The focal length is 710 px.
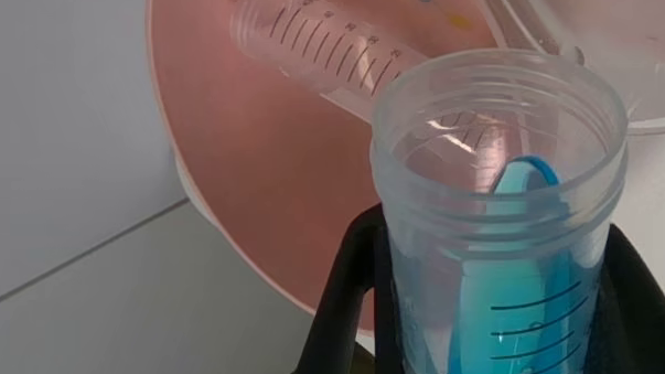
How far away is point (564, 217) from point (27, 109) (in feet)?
0.94

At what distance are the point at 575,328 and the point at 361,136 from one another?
201 mm

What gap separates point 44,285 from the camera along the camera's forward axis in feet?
1.32

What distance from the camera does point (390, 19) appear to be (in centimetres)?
26.6

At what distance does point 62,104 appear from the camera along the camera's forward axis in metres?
0.34

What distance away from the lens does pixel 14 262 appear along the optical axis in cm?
37.3

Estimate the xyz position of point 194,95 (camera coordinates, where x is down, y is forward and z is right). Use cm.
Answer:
(-3.3, 27.5, -4.9)

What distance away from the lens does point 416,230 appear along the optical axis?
9.8cm

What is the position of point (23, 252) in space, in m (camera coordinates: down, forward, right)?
(0.034, 0.375, -0.152)

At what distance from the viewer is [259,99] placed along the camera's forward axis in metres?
0.29

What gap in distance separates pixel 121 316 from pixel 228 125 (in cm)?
24.3

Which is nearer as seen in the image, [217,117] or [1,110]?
[217,117]

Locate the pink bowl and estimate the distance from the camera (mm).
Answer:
[245, 148], 287 mm

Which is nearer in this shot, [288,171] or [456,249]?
[456,249]

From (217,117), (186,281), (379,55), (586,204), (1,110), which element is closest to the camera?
(586,204)

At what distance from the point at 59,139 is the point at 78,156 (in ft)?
0.06

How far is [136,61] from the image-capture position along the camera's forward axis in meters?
0.36

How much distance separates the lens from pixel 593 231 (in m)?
0.10

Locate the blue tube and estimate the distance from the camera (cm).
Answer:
[501,326], 9.9 cm
